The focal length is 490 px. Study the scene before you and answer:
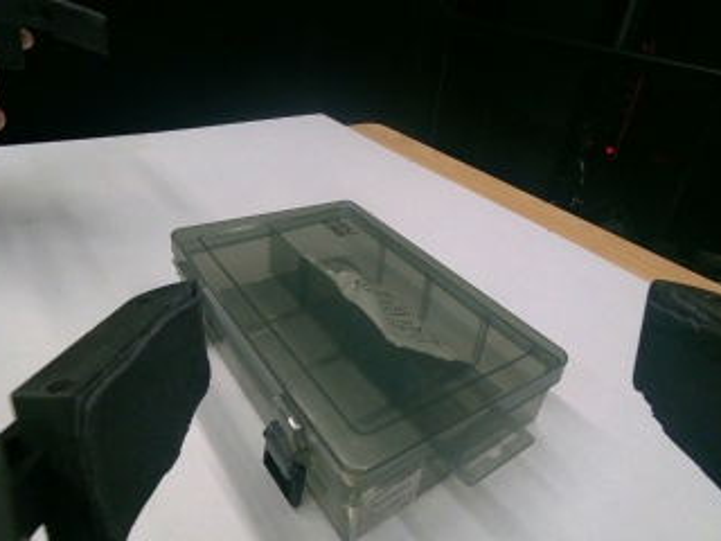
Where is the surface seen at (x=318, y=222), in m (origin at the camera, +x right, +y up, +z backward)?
(-0.030, 0.035, -0.355)

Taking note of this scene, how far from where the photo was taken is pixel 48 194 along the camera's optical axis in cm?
43.2

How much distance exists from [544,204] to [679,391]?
51.3 cm

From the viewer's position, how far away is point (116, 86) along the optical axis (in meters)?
0.750

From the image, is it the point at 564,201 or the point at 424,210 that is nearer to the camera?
the point at 424,210

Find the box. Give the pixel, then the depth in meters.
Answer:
(361, 339), 0.274 meters

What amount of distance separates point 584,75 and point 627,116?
0.555 m

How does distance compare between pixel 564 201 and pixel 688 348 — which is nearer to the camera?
pixel 688 348

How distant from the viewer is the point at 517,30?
1.116 meters

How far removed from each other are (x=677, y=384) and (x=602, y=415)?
0.718 feet

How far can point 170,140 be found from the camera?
0.564 metres

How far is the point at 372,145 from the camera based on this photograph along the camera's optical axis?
0.616m

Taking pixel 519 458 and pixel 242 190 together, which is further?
pixel 242 190

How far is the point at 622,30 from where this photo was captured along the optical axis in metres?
1.351

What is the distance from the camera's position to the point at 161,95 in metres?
0.800

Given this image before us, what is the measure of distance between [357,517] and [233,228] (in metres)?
0.197

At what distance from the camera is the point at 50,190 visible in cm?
43.8

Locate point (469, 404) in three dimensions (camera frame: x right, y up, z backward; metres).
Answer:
(0.046, -0.057, -0.206)
